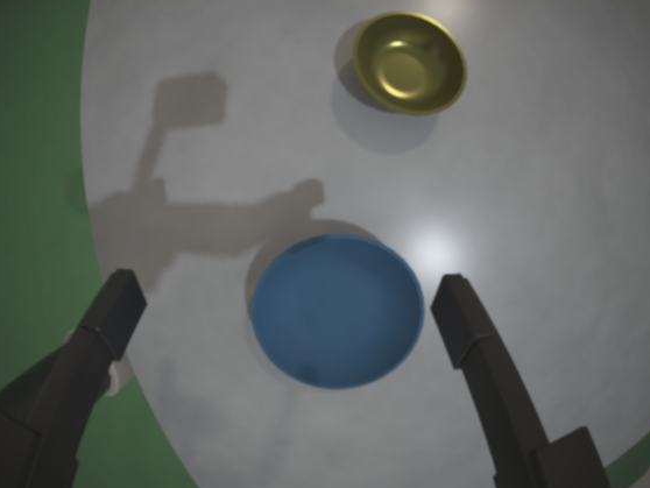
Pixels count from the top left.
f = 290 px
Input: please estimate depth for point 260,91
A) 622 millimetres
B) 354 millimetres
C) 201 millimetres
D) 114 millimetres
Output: C
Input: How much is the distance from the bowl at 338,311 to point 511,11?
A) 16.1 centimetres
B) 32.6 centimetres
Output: B
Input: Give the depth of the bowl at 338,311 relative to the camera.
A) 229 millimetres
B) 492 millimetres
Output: A
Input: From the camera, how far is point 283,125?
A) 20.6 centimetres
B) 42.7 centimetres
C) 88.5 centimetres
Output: A
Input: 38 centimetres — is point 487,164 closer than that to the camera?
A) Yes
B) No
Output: A
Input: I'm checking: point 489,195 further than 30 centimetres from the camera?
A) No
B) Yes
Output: A
